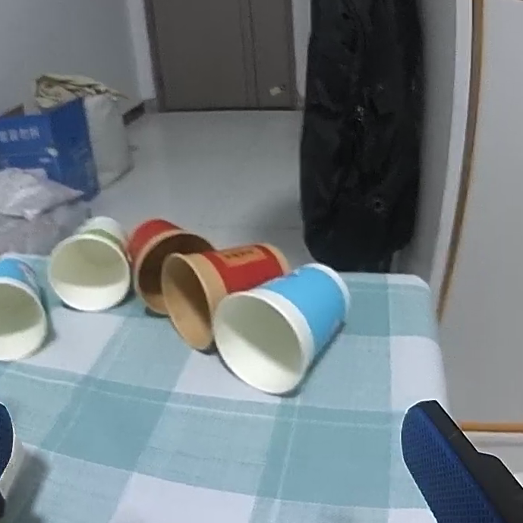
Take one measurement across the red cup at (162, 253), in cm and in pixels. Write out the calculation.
Actual span ≈ 6.3 cm
Endpoints: (135, 290), (182, 228)
Span in the image = √((182 − 135)² + (290 − 228)²) = 78 px
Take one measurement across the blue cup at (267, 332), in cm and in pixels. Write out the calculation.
Actual span ≈ 9.7 cm
Endpoints: (237, 374), (318, 264)
Span in the image = √((318 − 237)² + (374 − 264)²) = 137 px
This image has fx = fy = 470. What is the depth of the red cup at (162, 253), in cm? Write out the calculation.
Distance = focal length × actual span ÷ span in the image = 470 × 6.3 ÷ 78 = 38.0 cm
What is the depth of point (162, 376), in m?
0.330
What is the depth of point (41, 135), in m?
1.406
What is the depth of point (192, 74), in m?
2.603
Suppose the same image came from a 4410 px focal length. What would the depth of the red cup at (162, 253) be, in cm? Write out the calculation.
Distance = focal length × actual span ÷ span in the image = 4410 × 6.3 ÷ 78 = 356.2 cm
